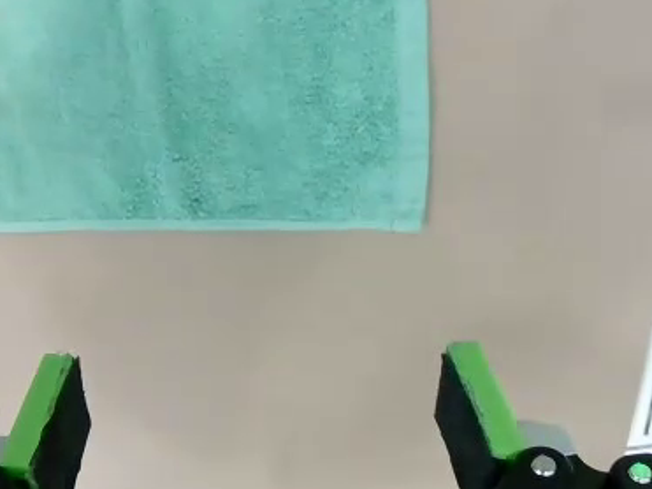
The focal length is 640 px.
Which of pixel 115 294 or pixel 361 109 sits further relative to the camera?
pixel 115 294

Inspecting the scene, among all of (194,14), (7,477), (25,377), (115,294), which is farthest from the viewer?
(25,377)

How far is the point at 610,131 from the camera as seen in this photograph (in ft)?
1.14

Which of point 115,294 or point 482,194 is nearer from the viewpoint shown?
point 482,194

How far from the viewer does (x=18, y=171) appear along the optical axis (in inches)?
15.34

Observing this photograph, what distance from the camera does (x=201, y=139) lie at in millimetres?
372

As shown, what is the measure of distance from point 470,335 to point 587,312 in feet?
0.26

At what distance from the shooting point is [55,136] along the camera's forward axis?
14.92 inches

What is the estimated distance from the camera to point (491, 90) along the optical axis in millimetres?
347

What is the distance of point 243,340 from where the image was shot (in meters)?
0.42

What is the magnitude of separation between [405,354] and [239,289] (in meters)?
0.11

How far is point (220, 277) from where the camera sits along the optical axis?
1.317 ft

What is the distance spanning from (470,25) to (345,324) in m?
0.20

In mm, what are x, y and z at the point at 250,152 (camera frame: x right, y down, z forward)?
(-44, -54, 371)

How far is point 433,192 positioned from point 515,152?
5.4 cm

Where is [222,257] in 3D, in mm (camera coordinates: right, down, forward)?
(-65, 9, 397)

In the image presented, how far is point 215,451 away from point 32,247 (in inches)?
7.80

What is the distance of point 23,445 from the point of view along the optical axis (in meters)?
0.10

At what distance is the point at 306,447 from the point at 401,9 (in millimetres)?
300

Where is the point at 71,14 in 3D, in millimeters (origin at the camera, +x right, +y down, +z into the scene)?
(-155, -140, 351)

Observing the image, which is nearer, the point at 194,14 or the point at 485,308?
the point at 194,14

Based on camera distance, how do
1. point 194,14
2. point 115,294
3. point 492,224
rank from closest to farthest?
point 194,14 → point 492,224 → point 115,294

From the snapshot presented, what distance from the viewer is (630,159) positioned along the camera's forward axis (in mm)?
352
